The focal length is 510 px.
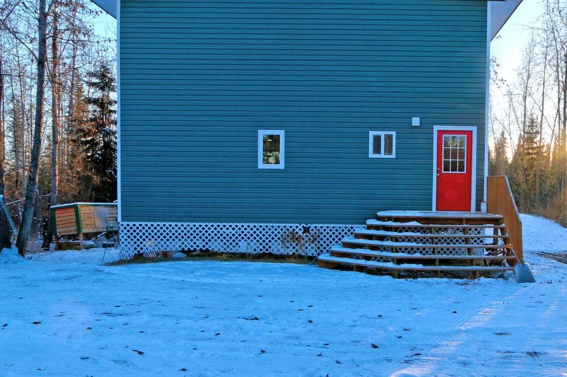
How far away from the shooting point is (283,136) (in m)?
12.4

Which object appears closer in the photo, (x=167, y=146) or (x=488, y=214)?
(x=488, y=214)

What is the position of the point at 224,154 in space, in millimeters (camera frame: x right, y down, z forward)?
(-1310, -784, 12689)

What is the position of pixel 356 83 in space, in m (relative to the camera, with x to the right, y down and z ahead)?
(1.79, -2.48, 12.14)

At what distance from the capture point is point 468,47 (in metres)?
11.7

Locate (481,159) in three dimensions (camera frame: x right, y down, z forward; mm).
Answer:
(4771, -712, 11702)

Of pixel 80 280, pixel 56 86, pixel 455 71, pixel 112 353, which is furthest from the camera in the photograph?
pixel 56 86

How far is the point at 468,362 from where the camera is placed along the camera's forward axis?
4381 millimetres

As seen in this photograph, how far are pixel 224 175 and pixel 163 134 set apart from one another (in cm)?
174

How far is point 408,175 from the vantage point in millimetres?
11883

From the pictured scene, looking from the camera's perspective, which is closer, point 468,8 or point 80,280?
point 80,280

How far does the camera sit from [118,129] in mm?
12641

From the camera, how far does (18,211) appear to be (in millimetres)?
26172

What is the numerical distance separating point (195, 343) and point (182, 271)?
5251mm

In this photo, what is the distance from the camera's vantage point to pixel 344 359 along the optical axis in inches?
182

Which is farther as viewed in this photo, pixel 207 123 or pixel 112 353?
pixel 207 123

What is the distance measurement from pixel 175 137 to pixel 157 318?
718cm

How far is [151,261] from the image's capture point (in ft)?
40.1

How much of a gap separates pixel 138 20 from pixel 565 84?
20.4m

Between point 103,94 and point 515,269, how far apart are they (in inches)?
897

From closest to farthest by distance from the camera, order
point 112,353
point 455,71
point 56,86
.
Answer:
point 112,353
point 455,71
point 56,86

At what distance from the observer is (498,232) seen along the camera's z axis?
10.6 meters

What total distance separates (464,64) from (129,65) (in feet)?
26.1
